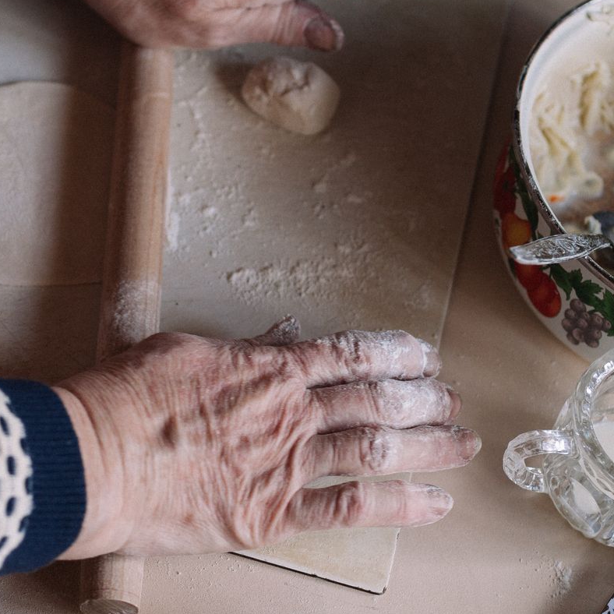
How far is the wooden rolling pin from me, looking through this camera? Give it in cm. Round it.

The range from the camera to the wooden rolling pin is 70 centimetres.

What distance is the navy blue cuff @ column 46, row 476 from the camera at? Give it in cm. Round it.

Along the camera's viewing axis, the navy blue cuff @ column 46, row 476 is 59 centimetres out.

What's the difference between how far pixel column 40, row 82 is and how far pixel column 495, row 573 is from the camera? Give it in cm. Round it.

Behind pixel column 495, row 573, at a greater camera distance, sits pixel column 40, row 82, by 13 centimetres.

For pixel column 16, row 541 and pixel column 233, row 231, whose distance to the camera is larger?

In terms of distance to the camera, between pixel column 16, row 541 and pixel column 233, row 231 the larger belongs to pixel column 233, row 231.

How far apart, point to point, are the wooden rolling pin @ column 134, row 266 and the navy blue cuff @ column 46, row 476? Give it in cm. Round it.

The wooden rolling pin @ column 134, row 266 and the navy blue cuff @ column 46, row 476 sit about 15 centimetres from each other.

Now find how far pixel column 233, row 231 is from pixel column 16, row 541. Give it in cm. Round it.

Straight-line distance, pixel column 16, row 541 to pixel column 233, row 231: 24 centimetres.

